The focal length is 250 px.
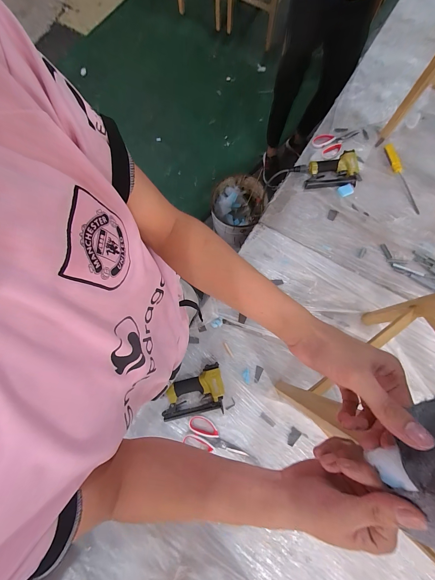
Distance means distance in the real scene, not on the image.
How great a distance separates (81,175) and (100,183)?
0.015 m

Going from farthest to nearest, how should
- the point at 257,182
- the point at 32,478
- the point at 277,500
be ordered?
the point at 257,182
the point at 277,500
the point at 32,478

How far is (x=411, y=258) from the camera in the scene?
0.851 meters

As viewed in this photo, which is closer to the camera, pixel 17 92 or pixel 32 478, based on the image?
pixel 17 92

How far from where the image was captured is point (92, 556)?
683 millimetres

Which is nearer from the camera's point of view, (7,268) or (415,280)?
(7,268)

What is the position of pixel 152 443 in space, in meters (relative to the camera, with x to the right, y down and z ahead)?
(-0.091, 0.214, 0.354)

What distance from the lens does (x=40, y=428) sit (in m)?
0.170

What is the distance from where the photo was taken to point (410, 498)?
0.628 feet

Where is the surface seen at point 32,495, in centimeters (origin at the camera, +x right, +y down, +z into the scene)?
(-12.9, 14.3, 17.6)

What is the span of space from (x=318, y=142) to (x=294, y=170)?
172mm

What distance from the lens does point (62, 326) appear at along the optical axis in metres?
0.187

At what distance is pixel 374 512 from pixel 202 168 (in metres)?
1.926

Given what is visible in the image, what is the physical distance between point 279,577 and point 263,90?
95.48 inches

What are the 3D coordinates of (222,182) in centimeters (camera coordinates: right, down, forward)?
(2.7, -54.4, 127.6)

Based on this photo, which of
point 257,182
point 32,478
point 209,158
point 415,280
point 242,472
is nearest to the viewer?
point 32,478

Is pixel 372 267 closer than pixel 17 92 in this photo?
No

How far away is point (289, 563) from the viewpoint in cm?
66.7

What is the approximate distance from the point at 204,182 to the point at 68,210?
181.8 centimetres

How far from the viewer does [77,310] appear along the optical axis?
19.6 centimetres

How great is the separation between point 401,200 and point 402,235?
0.158 metres

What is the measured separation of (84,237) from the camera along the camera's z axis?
0.192 meters

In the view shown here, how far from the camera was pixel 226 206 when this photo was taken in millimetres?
1318
